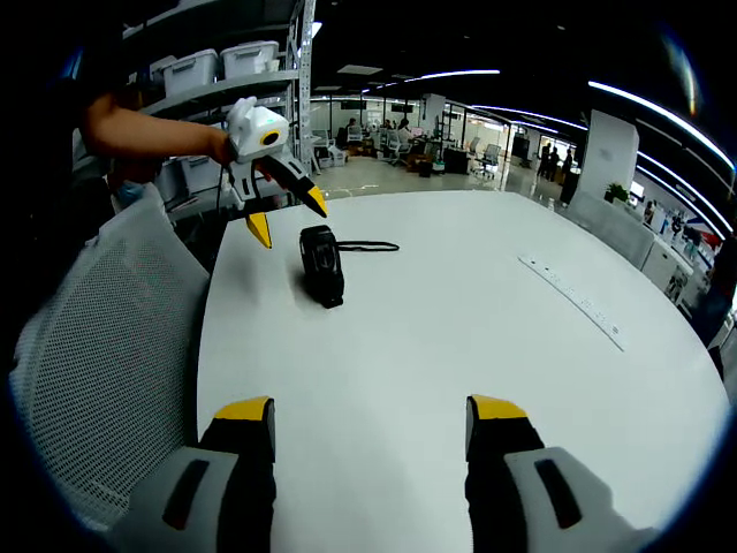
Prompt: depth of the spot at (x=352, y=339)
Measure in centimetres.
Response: 27.5cm.

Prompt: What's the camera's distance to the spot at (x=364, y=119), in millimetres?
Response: 4987mm.

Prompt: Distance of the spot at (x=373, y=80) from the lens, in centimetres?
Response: 435.5cm.

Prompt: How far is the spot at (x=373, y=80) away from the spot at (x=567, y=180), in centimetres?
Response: 497.9cm.

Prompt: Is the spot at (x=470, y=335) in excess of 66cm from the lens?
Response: No.

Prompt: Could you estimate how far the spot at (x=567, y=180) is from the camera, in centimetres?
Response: 352.2cm.

